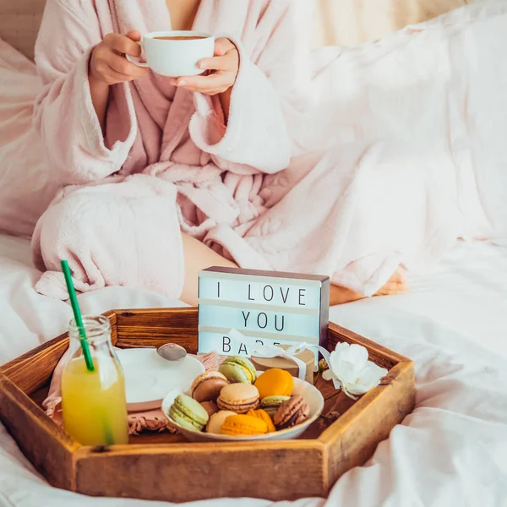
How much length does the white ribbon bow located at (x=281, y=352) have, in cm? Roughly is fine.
About 15cm.

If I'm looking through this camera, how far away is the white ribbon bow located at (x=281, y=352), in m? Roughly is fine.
About 1.39m.

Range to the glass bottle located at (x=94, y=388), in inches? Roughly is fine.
About 48in.

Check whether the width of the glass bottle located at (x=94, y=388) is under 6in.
Yep.

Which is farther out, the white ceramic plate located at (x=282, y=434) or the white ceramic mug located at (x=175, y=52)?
The white ceramic mug.

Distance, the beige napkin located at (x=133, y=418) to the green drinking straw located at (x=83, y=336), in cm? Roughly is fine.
About 14cm.

